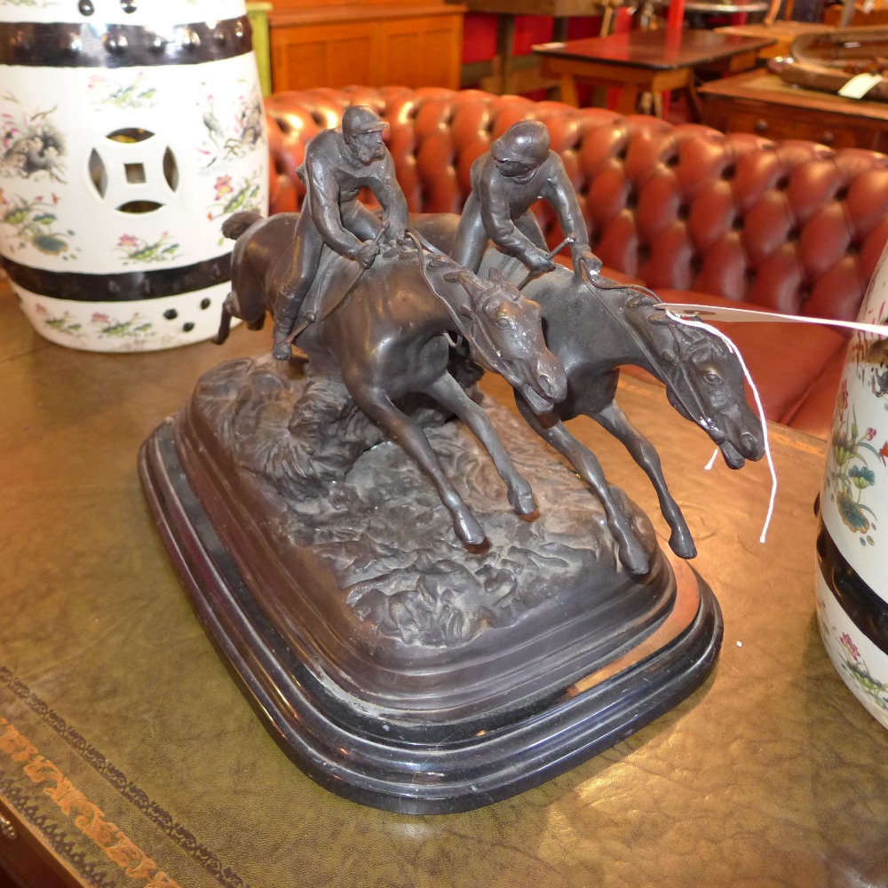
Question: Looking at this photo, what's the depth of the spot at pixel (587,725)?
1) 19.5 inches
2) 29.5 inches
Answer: 2)

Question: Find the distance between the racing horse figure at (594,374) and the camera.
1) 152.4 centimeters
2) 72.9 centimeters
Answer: 2)

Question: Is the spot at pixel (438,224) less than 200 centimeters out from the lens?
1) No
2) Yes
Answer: 2)

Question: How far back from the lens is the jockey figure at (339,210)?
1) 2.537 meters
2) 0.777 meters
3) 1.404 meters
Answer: 2)

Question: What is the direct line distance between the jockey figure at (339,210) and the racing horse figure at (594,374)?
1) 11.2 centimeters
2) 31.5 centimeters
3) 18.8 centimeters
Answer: 3)

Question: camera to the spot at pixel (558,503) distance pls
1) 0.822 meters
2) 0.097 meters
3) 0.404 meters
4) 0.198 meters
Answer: 1)

